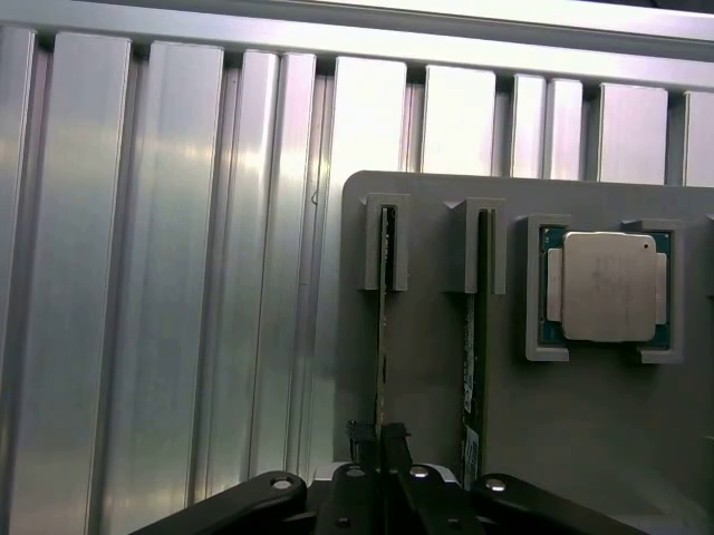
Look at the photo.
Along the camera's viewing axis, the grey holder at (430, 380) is 17.9 centimeters out.
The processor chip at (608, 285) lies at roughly 17.1 centimeters from the camera.
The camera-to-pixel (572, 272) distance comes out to 17.0 centimeters.
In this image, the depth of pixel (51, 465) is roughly 17.7 centimeters.
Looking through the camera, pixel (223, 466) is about 18.1 centimeters away.
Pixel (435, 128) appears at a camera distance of 19.0 centimeters.
